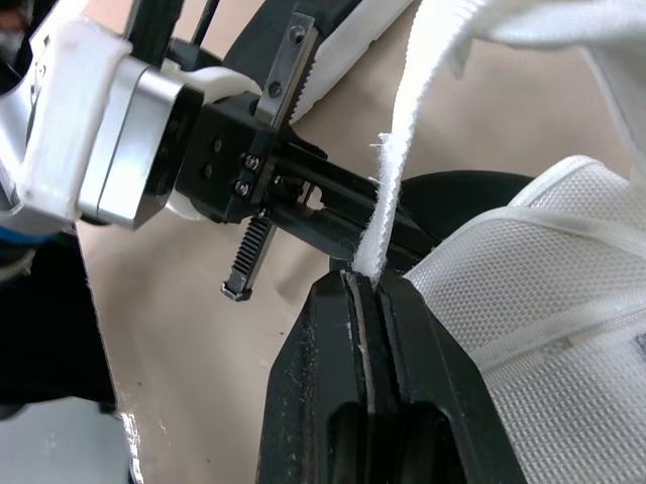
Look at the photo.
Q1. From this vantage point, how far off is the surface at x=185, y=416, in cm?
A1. 21.6 centimetres.

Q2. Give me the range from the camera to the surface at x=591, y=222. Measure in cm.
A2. 10.8 centimetres.

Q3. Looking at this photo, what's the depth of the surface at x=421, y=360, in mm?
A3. 61 millimetres.

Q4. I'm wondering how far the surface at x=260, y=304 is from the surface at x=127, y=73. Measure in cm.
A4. 14.1 centimetres.

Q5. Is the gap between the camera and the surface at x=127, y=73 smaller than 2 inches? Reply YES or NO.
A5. NO.

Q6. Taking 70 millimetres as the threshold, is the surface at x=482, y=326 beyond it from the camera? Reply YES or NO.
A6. YES.

